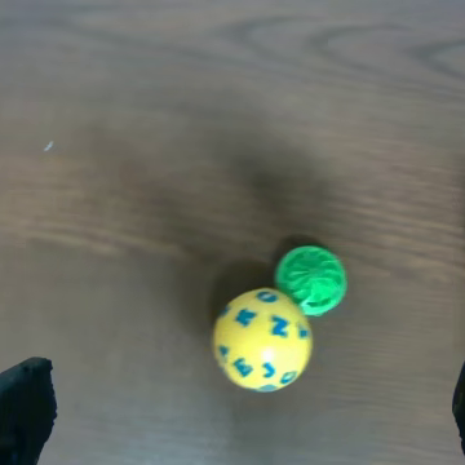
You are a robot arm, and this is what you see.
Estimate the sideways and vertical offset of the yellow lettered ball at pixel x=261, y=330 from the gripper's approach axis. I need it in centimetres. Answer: right 0.8 cm, then down 9.4 cm
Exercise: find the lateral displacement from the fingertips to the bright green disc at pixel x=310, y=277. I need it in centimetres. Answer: right 4.6 cm
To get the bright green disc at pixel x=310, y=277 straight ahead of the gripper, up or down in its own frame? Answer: down
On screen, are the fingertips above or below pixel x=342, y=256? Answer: below
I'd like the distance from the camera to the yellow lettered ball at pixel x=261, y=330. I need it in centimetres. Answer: 25.7 cm
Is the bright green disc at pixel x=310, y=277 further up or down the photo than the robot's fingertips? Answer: up
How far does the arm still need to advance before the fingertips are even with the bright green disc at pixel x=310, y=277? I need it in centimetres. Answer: 19.2 cm
